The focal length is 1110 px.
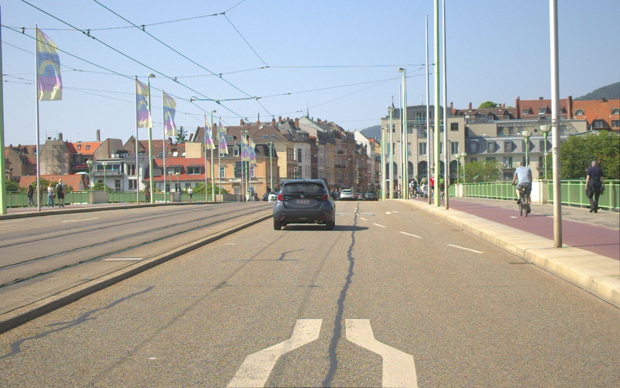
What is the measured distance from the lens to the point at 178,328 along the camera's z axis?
1124 centimetres

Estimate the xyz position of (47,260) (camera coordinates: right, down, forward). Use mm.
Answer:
(-4556, 1227, 19334)

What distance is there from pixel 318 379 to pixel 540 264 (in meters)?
11.7

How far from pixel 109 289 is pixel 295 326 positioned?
4.40 meters

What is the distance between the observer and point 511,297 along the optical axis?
14.2 metres

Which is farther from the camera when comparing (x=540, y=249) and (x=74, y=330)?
(x=540, y=249)

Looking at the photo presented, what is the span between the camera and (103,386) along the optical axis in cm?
819

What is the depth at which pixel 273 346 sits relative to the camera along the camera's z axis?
10.0 metres

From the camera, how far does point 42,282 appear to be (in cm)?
1535

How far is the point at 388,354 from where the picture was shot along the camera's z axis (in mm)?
9564

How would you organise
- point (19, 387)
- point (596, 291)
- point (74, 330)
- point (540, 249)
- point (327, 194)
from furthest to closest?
point (327, 194)
point (540, 249)
point (596, 291)
point (74, 330)
point (19, 387)

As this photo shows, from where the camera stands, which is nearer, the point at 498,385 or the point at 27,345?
the point at 498,385

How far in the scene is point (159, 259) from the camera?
1916 centimetres

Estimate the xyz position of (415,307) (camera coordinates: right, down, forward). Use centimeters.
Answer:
(127, 138, 1306)

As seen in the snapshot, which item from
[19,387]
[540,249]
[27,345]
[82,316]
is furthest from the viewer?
[540,249]

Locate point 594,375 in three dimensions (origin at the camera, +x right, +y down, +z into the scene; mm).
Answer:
(2229, 1430, 8608)

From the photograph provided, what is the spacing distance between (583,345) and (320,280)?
261 inches

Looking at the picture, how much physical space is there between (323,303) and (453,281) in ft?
11.5

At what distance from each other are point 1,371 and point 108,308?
420cm

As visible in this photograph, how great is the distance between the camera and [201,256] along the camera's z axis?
2110cm

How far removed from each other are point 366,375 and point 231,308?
14.7 ft

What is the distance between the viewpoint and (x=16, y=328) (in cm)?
1113

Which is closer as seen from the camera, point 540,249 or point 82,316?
point 82,316
